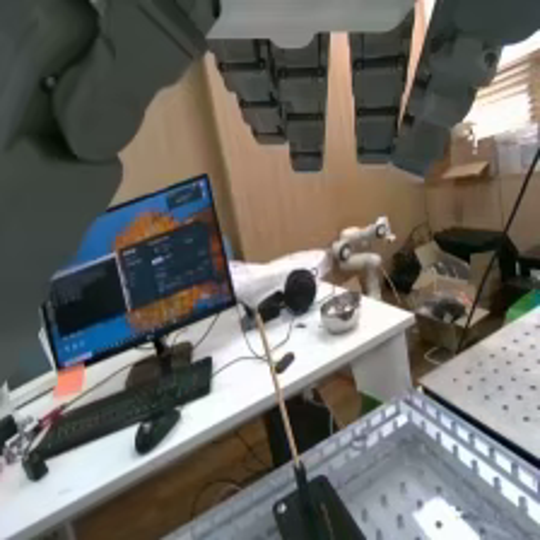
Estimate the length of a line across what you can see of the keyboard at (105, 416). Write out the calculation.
True size ≈ 43.6 cm
Opposite edges: (42, 441), (210, 375)
Size in the image = sqrt((210 - 42)^2 + (441 - 375)^2) = 180 px
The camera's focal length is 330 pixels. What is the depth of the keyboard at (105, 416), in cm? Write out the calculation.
Depth = focal length * true size / size in the image = 330 * 43.6 / 180 = 79.9 cm
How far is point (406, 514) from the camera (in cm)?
32.9
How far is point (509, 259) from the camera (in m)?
2.086
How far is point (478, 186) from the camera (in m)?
2.805
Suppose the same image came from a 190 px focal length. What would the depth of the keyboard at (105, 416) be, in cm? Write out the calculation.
Depth = focal length * true size / size in the image = 190 * 43.6 / 180 = 46.0 cm
